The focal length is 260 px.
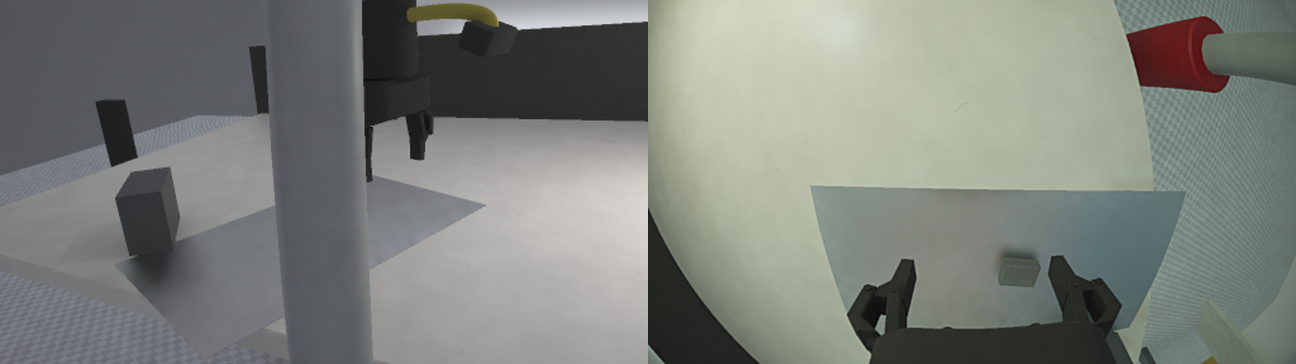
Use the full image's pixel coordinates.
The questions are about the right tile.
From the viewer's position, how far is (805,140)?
0.226m

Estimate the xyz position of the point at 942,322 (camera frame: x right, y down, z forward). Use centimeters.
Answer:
(-3.8, 18.8, 31.0)

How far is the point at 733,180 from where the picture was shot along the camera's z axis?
0.239 meters

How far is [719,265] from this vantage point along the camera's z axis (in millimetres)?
292

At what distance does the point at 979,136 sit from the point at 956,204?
0.227ft

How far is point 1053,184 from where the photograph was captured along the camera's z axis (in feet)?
0.805

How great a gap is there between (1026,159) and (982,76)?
0.279 ft

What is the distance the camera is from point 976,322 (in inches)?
12.24

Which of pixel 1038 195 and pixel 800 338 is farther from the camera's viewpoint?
pixel 800 338

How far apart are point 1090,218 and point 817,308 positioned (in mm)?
390

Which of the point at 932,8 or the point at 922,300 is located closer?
the point at 932,8

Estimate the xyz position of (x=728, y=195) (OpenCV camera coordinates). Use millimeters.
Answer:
(-335, 19, 246)

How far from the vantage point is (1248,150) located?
3.649 feet

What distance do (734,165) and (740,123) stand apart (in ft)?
0.193

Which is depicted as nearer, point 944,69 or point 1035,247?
point 944,69

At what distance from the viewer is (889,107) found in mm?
218

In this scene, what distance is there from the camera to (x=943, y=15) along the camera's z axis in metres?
0.191

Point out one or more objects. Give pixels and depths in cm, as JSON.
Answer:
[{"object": "block", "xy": [1019, 272], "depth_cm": 26.1}]
